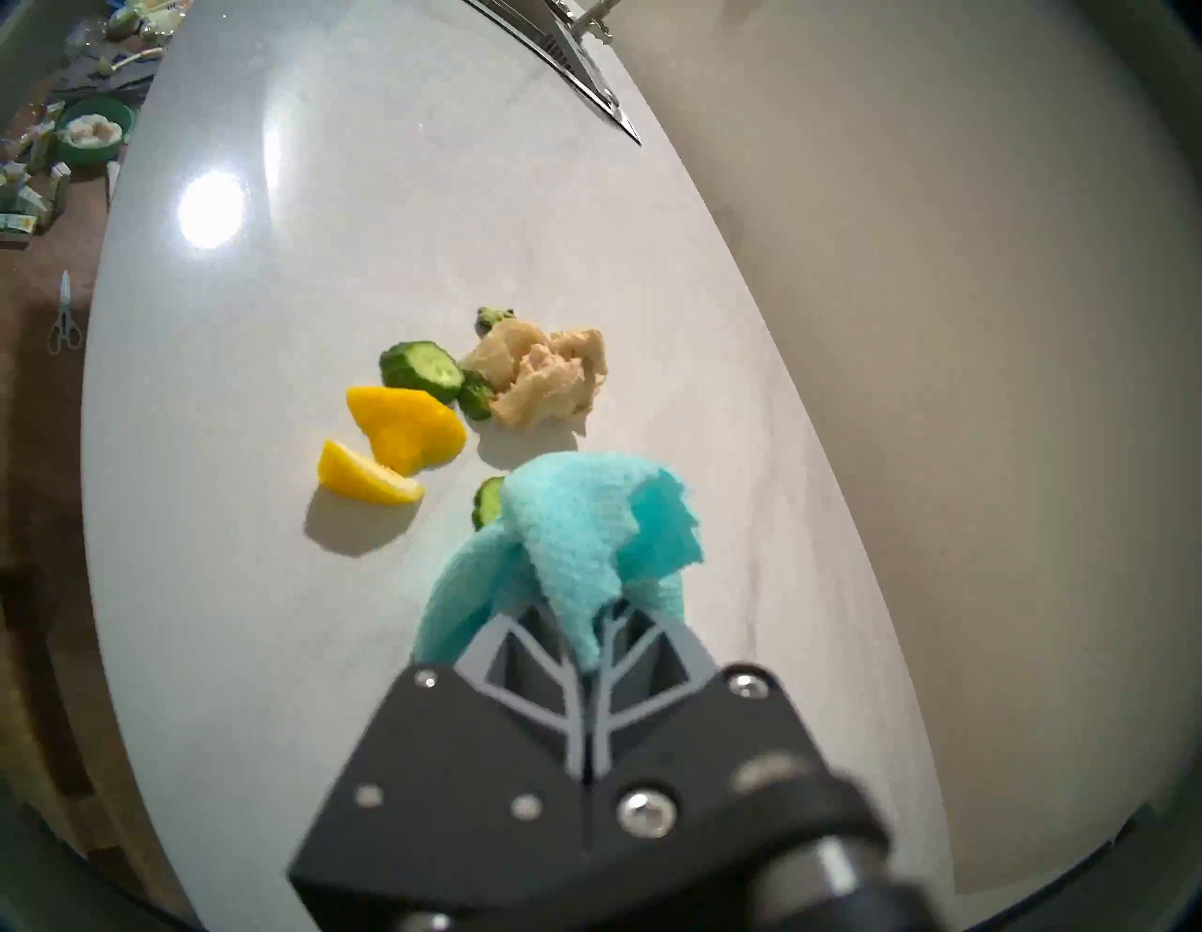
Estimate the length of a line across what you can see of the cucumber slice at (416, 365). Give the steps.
Real size ~ 2.9 cm
Edge pixels: (381, 355), (463, 379)
Size in pixels = sqrt((463 - 381)**2 + (379 - 355)**2) = 85 px
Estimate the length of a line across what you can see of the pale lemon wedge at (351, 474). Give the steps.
Real size ~ 2.7 cm
Edge pixels: (320, 459), (409, 502)
Size in pixels = sqrt((409 - 320)**2 + (502 - 459)**2) = 99 px
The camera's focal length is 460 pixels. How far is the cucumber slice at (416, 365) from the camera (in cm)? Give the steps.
Distance = focal length * real size / size in pixels = 460 * 2.9 / 85 = 15.7 cm
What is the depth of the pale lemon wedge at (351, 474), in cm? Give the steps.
Distance = focal length * real size / size in pixels = 460 * 2.7 / 99 = 12.5 cm
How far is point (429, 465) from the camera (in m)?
0.150
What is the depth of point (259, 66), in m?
0.148
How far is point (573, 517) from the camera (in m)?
0.089
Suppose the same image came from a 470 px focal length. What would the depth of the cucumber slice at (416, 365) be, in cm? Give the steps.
Distance = focal length * real size / size in pixels = 470 * 2.9 / 85 = 16.0 cm
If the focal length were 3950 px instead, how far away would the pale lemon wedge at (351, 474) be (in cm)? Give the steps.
Distance = focal length * real size / size in pixels = 3950 * 2.7 / 99 = 107.7 cm
